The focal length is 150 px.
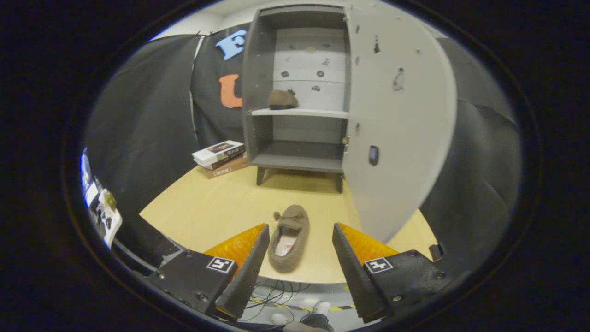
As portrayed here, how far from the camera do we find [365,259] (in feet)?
0.260

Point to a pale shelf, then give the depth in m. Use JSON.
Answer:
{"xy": [301, 112], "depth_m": 0.442}

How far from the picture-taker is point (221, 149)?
0.695 meters

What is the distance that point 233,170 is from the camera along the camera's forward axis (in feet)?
2.374

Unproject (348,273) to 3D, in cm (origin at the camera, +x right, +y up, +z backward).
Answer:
(3.5, -8.3, -8.0)

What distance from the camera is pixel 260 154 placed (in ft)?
1.972

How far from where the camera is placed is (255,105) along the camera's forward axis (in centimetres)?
50.0

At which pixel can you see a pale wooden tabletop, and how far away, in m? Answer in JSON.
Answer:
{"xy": [207, 207], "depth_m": 0.461}

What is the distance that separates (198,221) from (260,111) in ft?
1.569

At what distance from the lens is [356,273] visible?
69mm

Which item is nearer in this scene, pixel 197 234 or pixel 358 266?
pixel 358 266

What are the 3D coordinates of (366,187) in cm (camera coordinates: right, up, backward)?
(13.2, -3.5, -27.8)

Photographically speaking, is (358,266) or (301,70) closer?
(358,266)

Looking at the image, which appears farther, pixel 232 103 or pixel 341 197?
pixel 232 103

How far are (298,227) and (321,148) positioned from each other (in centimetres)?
44.8

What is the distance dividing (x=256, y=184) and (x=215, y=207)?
0.214m

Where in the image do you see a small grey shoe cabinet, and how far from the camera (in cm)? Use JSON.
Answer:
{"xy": [258, 91], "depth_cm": 50.0}

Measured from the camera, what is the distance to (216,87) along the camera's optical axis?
0.769m

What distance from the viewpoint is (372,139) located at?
0.257m

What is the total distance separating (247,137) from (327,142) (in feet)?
1.359
